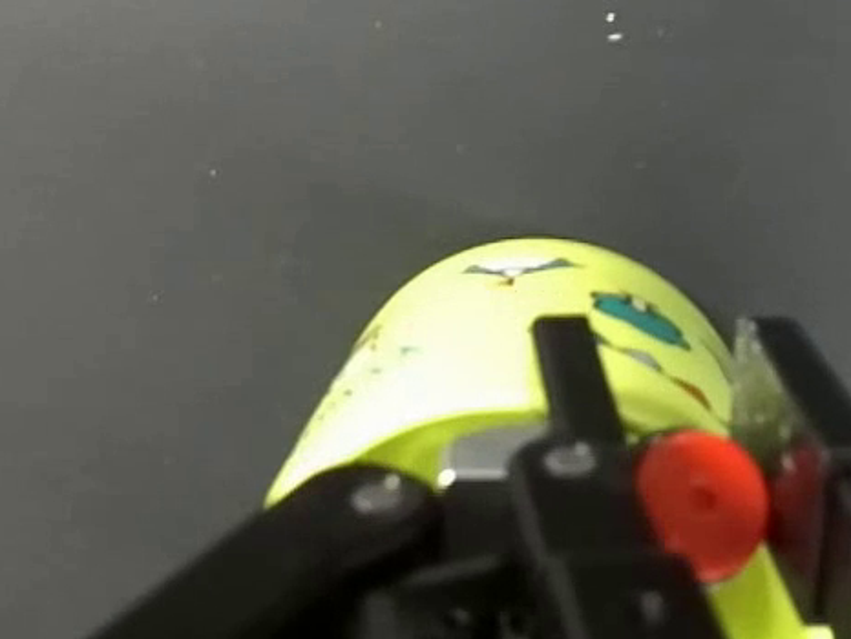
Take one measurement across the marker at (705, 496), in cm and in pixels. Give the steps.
Physical size ≈ 1.7 cm
Opposite edges: (678, 431), (737, 573)
Size in pixels = √((737 - 678)² + (573 - 431)²) = 154 px
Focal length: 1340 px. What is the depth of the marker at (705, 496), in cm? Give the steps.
Depth = focal length × physical size / size in pixels = 1340 × 1.7 / 154 = 14.8 cm
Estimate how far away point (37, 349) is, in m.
0.29
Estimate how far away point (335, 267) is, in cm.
27.8
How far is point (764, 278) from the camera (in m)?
0.27
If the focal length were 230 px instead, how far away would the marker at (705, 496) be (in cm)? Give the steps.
Depth = focal length × physical size / size in pixels = 230 × 1.7 / 154 = 2.5 cm
